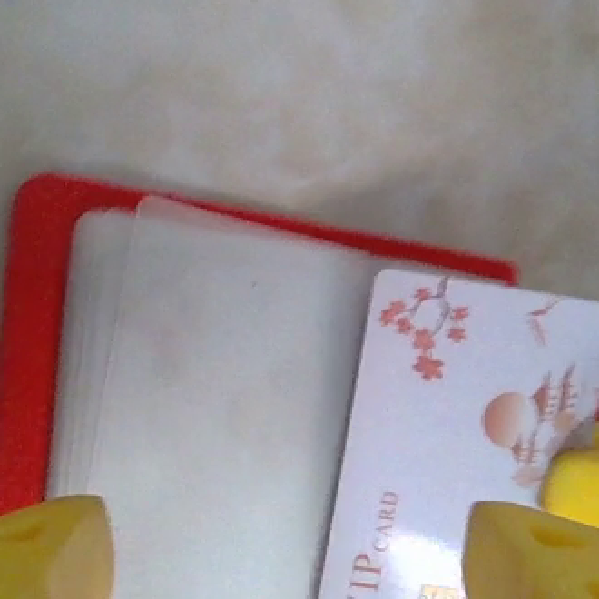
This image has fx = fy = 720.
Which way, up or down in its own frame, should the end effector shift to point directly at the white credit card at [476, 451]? Down.
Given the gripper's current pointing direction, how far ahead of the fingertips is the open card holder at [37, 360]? Around 3.1 centimeters.
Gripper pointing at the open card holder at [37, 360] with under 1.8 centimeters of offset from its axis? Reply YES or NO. NO.
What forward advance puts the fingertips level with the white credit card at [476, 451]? Around 5.4 centimeters.
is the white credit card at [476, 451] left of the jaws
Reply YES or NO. NO.
